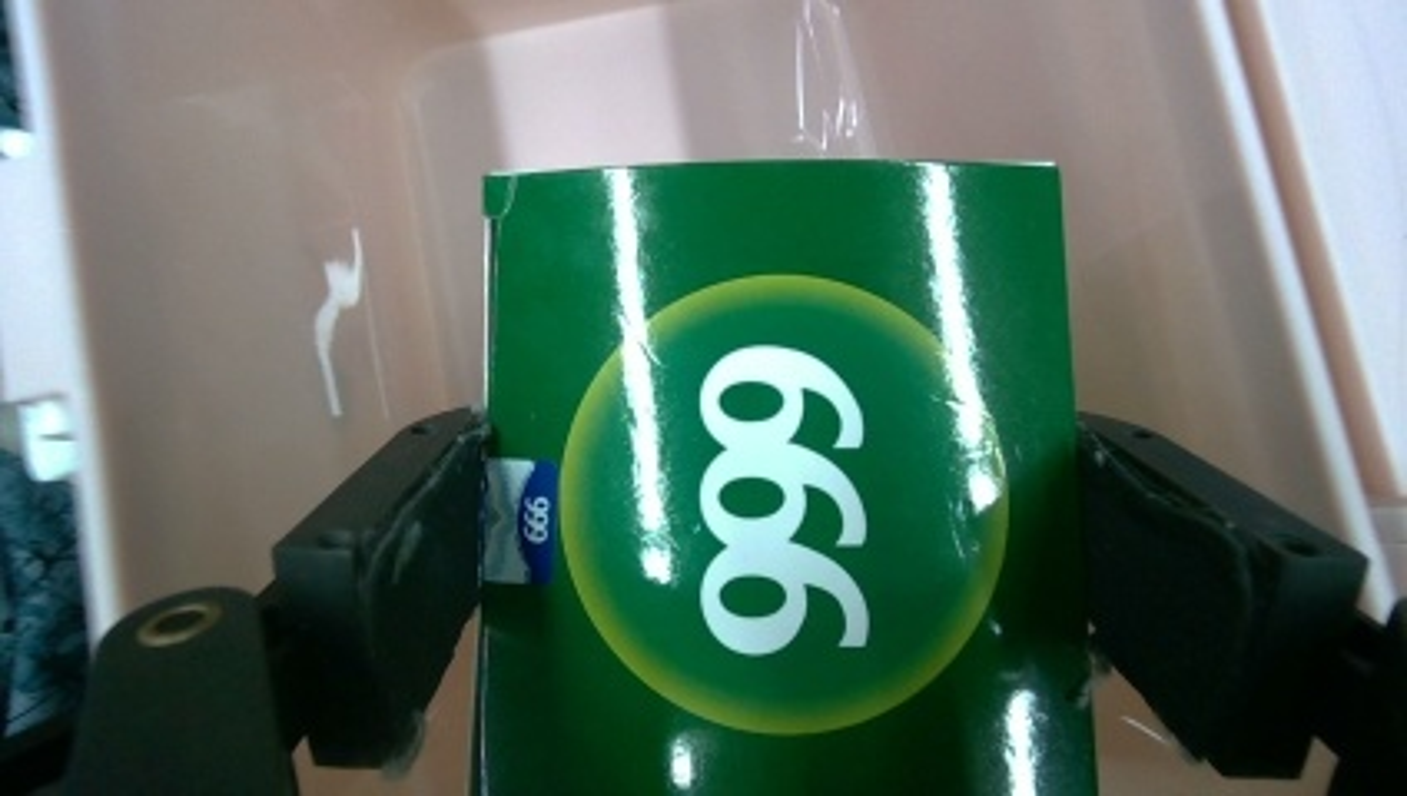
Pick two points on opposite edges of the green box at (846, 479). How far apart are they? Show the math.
Actual size ≈ 6.4 cm
Edge pixels: (539, 479), (1073, 479)
Apparent size = 1073 - 539 = 534 px
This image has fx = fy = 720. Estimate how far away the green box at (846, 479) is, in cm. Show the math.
Depth = focal length * actual size / apparent size = 720 * 6.4 / 534 = 8.6 cm
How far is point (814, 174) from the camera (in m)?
0.087
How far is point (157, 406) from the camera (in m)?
0.102
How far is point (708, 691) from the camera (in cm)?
8.4
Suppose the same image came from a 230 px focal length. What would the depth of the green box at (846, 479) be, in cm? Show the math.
Depth = focal length * actual size / apparent size = 230 * 6.4 / 534 = 2.8 cm
